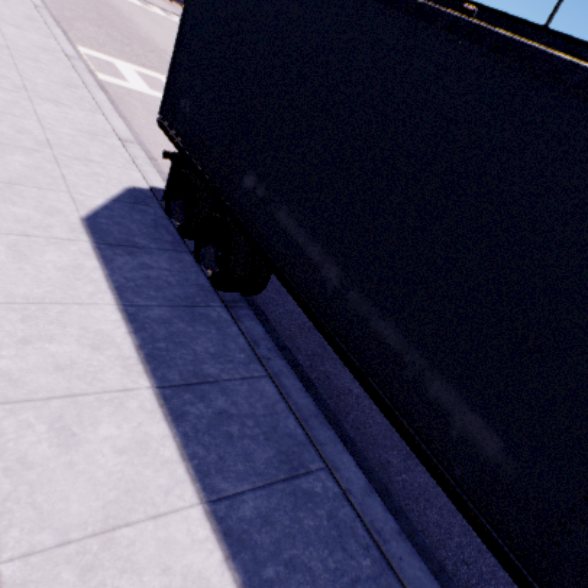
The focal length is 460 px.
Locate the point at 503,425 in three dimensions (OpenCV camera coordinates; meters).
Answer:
(1.39, 0.87, 2.88)

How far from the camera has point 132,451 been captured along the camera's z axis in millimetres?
3763

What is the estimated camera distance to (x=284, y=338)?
6320mm

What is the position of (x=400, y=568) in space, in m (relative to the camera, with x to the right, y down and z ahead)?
(0.88, 2.27, 3.61)

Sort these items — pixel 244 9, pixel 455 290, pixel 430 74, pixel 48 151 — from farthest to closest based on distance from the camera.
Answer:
pixel 48 151, pixel 244 9, pixel 430 74, pixel 455 290

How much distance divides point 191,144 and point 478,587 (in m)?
6.37

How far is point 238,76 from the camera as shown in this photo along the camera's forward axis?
579 centimetres

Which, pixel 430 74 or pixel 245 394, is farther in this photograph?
pixel 245 394

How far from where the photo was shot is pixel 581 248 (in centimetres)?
253

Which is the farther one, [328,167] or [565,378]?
[328,167]

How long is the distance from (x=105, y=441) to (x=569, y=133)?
390 cm

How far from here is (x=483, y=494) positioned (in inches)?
117

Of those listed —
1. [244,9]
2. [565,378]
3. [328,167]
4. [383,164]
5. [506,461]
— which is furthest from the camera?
[244,9]

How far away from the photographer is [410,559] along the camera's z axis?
3706mm

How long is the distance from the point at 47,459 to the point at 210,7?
5.69 metres

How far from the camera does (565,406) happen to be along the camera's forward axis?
2560 mm

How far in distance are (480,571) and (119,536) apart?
131 inches

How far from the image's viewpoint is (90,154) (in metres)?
8.23

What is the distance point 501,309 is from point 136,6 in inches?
1245

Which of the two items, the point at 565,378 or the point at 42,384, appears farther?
the point at 42,384

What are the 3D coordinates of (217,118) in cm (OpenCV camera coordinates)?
(-92, -220, 619)

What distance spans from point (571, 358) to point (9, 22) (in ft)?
50.3

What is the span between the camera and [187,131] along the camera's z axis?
6911mm
